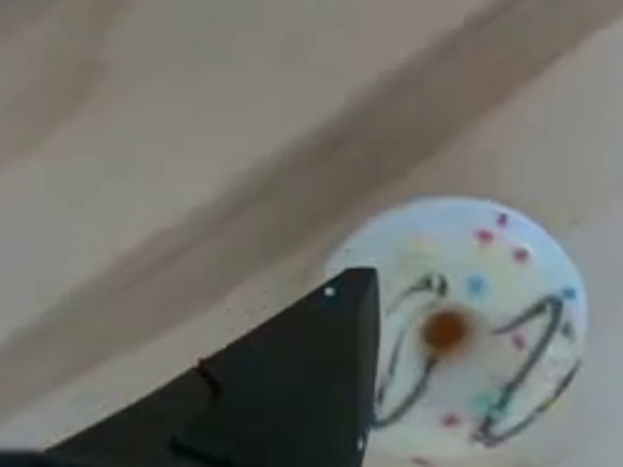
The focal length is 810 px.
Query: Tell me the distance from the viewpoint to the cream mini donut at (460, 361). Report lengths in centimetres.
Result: 14.6 cm
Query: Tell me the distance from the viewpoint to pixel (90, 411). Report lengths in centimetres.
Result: 16.1 cm
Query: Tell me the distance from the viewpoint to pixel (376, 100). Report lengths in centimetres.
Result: 13.5 cm
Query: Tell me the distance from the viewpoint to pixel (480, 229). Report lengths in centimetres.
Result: 14.0 cm
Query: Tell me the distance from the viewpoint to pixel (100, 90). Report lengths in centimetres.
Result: 13.6 cm
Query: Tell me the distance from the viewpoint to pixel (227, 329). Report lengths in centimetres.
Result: 15.4 cm
